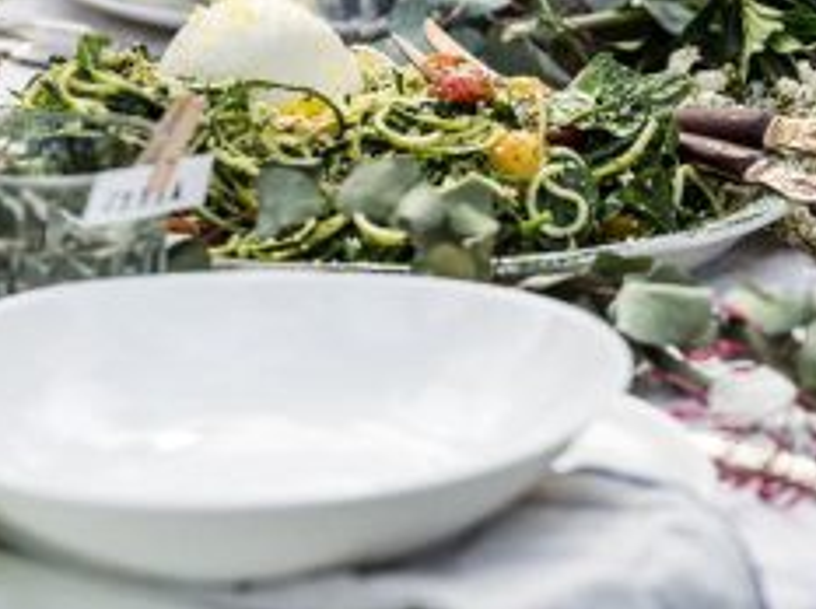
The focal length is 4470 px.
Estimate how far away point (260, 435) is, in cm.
148.1
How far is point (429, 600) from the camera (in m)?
1.372
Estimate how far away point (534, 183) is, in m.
1.677
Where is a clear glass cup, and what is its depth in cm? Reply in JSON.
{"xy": [33, 201], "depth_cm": 155.6}
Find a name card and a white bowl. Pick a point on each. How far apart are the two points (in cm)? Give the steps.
Name card: pixel (141, 197), depth ≈ 155.6 cm
White bowl: pixel (253, 411), depth ≈ 149.1 cm
Offset in the image plane ≈ 8.3 cm
Depth offset = 155.6 − 149.1 = 6.5 cm
Distance = √(offset in the image plane² + depth offset²) = √(8.3² + 6.5²) = 10.5 cm
